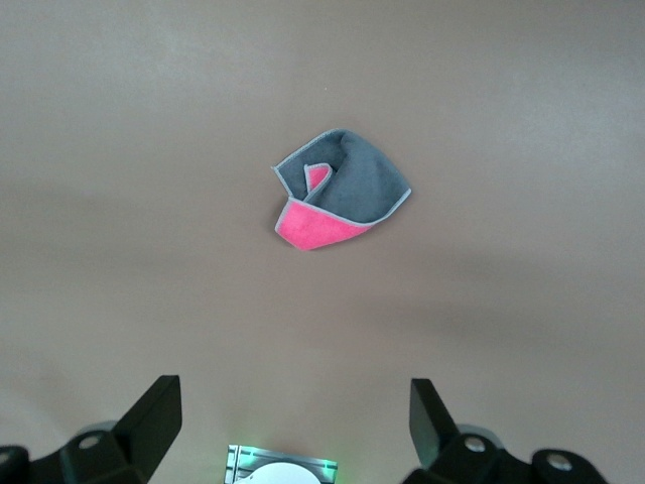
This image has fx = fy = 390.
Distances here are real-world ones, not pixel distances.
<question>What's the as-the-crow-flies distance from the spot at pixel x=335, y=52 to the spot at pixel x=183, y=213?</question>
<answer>They're about 31.4 centimeters apart.</answer>
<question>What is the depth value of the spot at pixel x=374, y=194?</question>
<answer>Approximately 55.2 centimeters.</answer>
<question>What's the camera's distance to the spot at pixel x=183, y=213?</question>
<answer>Roughly 58.3 centimeters from the viewpoint.</answer>
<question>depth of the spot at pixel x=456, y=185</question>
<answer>55.9 centimeters.</answer>
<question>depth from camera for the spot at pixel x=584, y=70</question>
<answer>The camera is 51.4 centimeters from the spot at pixel x=584, y=70.</answer>
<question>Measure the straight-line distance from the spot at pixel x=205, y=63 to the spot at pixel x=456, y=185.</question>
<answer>About 38.8 centimeters, straight-line.</answer>
